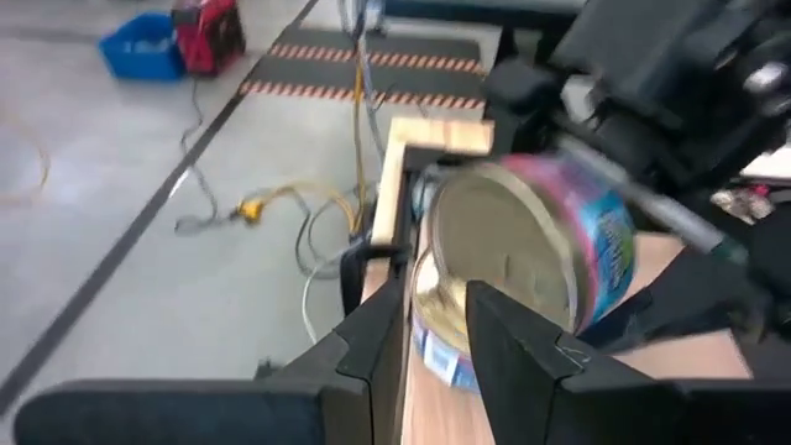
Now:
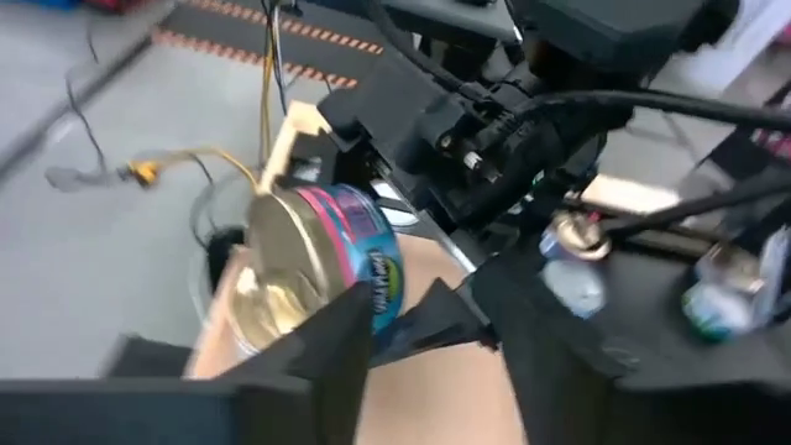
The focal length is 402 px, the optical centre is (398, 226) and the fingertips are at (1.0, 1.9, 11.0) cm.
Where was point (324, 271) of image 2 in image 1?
[563, 238]
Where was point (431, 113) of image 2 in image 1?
[697, 29]
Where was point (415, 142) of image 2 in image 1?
[673, 69]
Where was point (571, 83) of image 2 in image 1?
out of view
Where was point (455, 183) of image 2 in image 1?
[695, 131]
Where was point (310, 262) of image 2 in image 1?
[542, 232]
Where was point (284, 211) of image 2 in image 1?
[492, 184]
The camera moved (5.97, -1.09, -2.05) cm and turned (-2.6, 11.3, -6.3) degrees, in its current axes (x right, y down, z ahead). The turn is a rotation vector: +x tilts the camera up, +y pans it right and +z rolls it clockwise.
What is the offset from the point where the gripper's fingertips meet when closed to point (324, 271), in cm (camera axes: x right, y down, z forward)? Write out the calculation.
Match in image 1: (563, 238)
Lens distortion: small
Without the rotation = (563, 238) rotated by (2.6, -11.3, 6.3) degrees = (475, 232)
Shift in x = 475 − 324 = 151 px
Pixels from centre = 475 − 398 = 77 px
Depth = (focal length × move right − pixels from centre × move ahead) / shift = (402 × 5.97 − 77 × (-2.05)) / 151 = (2399.94 − (-157.85)) / 151 = 2557.79 / 151 = 16.9 cm
Right of the camera = (x − centre x) × depth / focal length = (324 − 398) × 16.9 / 402 = -3.1 cm
Down from the camera = (y − centre y) × depth / focal length = (271 − 226) × 16.9 / 402 = 1.9 cm
Offset = (right, down, depth) − fingertips = (-3.1, 1.9, 16.9) − (1.0, 1.9, 11.0) = (-4.1, 0.0, 5.9) cm
If I closed now, would that point be between the fingertips? no
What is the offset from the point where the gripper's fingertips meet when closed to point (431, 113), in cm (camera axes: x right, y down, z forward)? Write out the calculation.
Match in image 1: (697, 29)
Lens distortion: small
Without the rotation = (697, 29) rotated by (2.6, -11.3, 6.3) degrees = (611, 58)
Shift in x = 611 − 431 = 180 px
Pixels from centre = 611 − 398 = 213 px
Depth = (focal length × move right − pixels from centre × move ahead) / shift = (402 × 5.97 − 213 × (-2.05)) / 180 = (2399.94 − (-436.65)) / 180 = 2836.59 / 180 = 15.8 cm
Right of the camera = (x − centre x) × depth / focal length = (431 − 398) × 15.8 / 402 = 1.3 cm
Down from the camera = (y − centre y) × depth / focal length = (113 − 226) × 15.8 / 402 = -4.4 cm
Offset = (right, down, depth) − fingertips = (1.3, -4.4, 15.8) − (1.0, 1.9, 11.0) = (0.3, -6.3, 4.8) cm
If I closed now, would that point be between the fingertips? no
